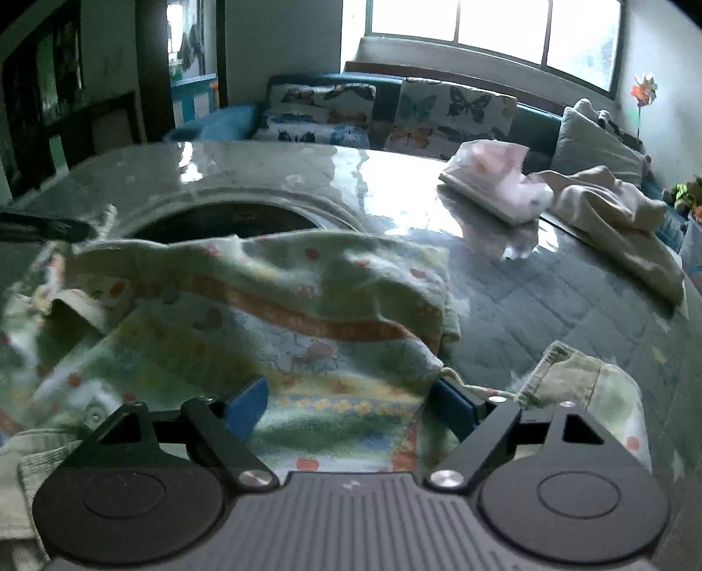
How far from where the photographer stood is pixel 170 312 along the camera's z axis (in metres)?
0.176

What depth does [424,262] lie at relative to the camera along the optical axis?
8.31 inches

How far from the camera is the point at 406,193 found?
13.93 inches

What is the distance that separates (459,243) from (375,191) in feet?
0.401

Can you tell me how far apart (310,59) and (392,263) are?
1.979 meters

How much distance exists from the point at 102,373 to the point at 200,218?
0.201 metres

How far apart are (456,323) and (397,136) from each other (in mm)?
1599

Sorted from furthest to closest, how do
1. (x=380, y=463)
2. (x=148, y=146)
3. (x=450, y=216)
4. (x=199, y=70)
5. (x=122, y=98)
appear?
(x=199, y=70) > (x=122, y=98) > (x=148, y=146) > (x=450, y=216) > (x=380, y=463)

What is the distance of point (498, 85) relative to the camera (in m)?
1.660

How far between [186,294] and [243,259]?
4.3cm

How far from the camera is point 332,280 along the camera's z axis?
177 mm

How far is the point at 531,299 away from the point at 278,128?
5.304 feet

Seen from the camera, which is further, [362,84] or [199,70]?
[199,70]

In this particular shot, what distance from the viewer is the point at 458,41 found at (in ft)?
5.797

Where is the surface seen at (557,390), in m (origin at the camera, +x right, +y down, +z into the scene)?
(0.125, 0.052, 0.165)

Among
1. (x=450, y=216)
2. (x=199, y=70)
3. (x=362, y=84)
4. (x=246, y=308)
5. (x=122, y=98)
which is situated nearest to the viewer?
(x=246, y=308)

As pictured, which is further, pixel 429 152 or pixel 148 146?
pixel 429 152

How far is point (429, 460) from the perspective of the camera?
0.451 feet

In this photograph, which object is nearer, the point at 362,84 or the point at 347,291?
the point at 347,291

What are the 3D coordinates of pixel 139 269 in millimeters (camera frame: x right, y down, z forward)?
(-143, -24, 187)

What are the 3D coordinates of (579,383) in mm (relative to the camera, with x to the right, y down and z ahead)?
(145, 50, 166)

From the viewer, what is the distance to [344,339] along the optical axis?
0.163 meters

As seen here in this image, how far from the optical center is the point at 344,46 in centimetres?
152.3
